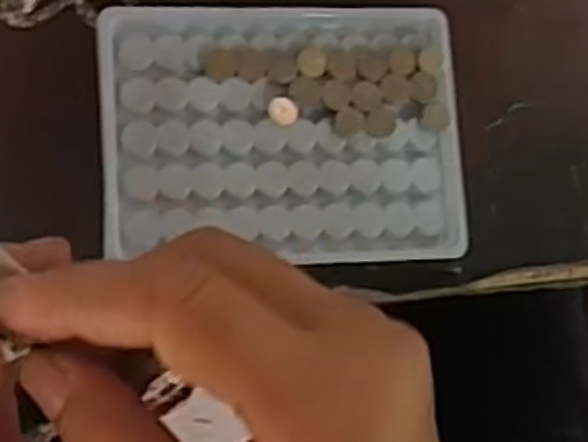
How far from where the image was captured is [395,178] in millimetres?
341

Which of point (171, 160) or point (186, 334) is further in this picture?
point (171, 160)

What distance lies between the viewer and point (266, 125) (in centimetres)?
33.2

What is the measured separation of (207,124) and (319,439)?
0.545 feet

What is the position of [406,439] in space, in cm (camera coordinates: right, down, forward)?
(2.4, 4.6, 20.0)

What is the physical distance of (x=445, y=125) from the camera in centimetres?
34.2

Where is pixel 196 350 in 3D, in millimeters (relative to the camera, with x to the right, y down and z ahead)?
(-20, 26, 184)

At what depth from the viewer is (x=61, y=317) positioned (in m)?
0.191

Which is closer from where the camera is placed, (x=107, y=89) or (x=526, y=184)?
(x=107, y=89)

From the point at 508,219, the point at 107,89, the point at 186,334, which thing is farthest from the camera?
the point at 508,219

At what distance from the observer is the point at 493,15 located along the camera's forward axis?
1.227 feet

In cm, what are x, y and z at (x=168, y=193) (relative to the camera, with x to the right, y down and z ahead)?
(-4.5, -1.0, 32.4)

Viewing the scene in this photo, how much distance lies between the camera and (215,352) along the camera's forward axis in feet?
0.604

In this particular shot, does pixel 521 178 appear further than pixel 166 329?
Yes

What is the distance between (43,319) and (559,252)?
23.0 centimetres

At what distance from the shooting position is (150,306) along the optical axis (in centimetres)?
18.5

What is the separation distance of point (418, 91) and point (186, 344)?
0.616 ft

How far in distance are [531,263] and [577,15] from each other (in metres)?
0.104

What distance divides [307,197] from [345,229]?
0.058 ft

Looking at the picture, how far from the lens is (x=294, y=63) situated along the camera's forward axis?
33.2 cm

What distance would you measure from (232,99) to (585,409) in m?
0.278

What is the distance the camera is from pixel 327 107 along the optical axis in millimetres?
333

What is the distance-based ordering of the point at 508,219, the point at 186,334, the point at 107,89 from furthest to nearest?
1. the point at 508,219
2. the point at 107,89
3. the point at 186,334
